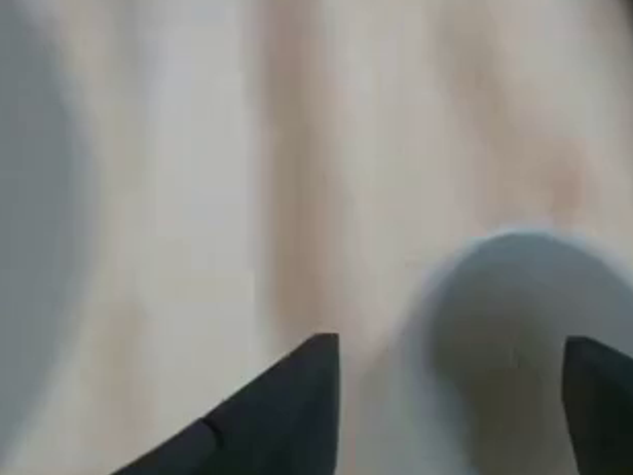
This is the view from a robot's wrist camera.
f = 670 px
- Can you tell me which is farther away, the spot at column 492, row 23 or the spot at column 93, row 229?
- the spot at column 492, row 23
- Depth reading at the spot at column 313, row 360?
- ~9.5 centimetres
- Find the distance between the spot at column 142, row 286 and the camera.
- ~25.5 centimetres
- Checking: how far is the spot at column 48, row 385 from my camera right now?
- ~23.6 centimetres
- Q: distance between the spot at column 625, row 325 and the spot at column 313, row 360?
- ~12.0 centimetres
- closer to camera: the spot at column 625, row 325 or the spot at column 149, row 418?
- the spot at column 625, row 325
